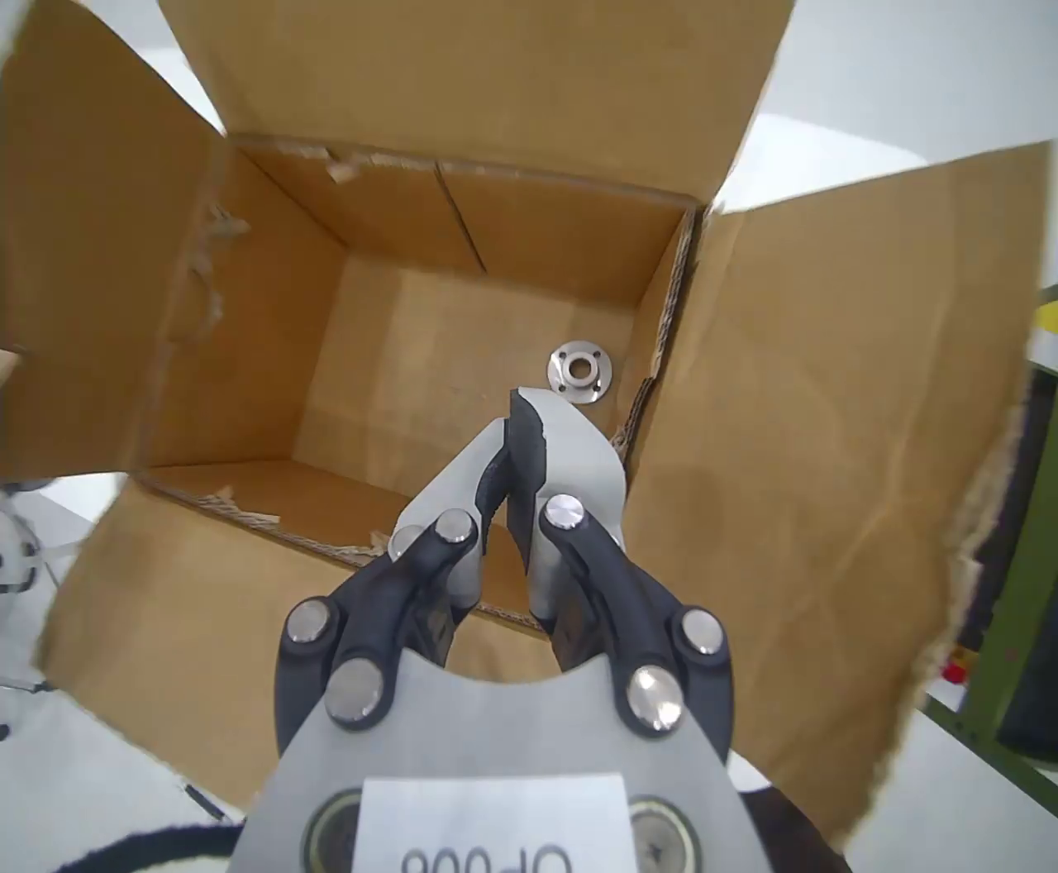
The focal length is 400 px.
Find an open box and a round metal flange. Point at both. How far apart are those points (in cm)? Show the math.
Open box: pixel (496, 84), depth ≈ 16.2 cm
Round metal flange: pixel (579, 373), depth ≈ 35.3 cm
Offset across the image ≈ 12.0 cm
Depth offset = 35.3 − 16.2 = 19.1 cm
Straight-line distance = √(offset across the image² + depth offset²) = √(12.0² + 19.1²) = 22.6 cm
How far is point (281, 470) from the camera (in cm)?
33.9
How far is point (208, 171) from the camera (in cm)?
23.7
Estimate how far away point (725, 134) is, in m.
0.16
